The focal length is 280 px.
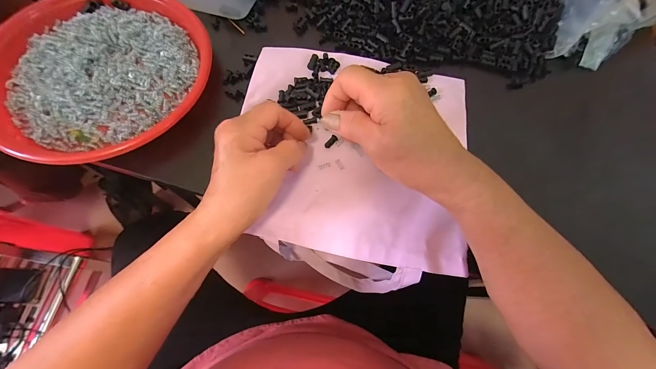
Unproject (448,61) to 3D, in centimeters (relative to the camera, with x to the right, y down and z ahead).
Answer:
(15.8, -16.0, 36.2)

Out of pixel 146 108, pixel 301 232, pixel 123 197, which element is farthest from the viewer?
pixel 123 197

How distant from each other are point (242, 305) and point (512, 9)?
23.11 inches

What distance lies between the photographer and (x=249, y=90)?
0.32 metres

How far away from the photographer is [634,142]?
330 mm

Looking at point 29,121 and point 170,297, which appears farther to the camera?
point 29,121

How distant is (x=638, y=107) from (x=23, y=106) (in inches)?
27.93

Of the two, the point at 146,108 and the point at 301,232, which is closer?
the point at 301,232

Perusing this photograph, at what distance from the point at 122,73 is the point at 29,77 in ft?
0.31

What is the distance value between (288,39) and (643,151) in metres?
0.46

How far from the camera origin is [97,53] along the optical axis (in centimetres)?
32.5

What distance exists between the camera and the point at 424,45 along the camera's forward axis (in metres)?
0.35

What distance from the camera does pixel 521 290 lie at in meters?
0.21

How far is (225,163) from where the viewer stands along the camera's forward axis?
0.22 m

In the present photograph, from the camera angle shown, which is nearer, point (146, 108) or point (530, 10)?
point (146, 108)

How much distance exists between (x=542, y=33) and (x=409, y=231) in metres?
0.32

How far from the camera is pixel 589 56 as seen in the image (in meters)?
0.36

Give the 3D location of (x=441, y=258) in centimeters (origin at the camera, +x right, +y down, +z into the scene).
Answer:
(11.3, 7.4, 27.7)

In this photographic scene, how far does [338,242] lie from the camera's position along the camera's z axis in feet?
0.92

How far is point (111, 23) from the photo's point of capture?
33.5 centimetres

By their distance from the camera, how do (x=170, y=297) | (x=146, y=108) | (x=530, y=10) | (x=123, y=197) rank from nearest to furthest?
(x=170, y=297), (x=146, y=108), (x=530, y=10), (x=123, y=197)

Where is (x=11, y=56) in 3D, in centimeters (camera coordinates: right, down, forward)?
(-35.9, -14.5, 31.5)

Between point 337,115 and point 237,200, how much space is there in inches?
4.29
